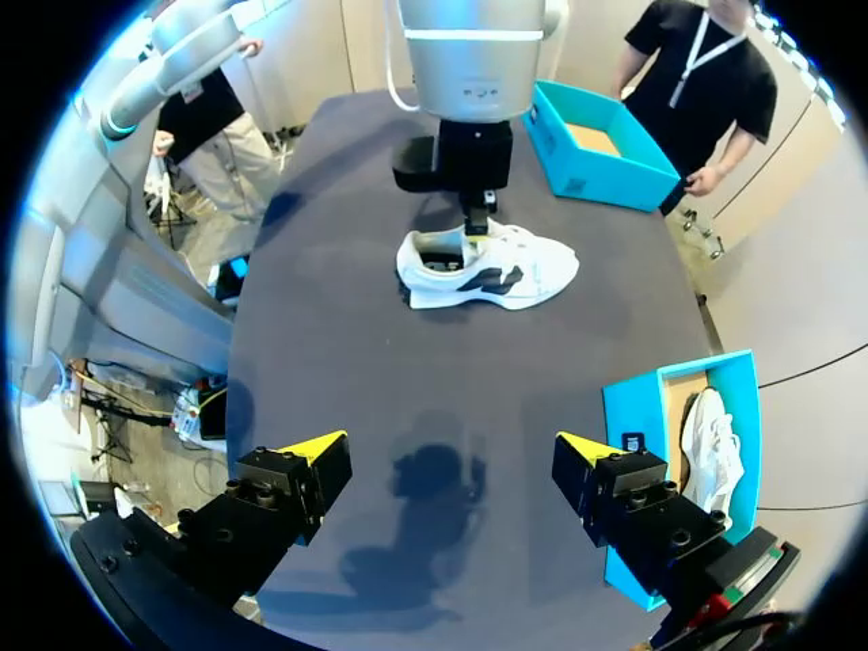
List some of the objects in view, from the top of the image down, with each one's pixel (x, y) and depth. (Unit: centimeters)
1. blue cardboard box: [642, 176]; 44.8 cm
2. white sneaker: [514, 269]; 39.3 cm

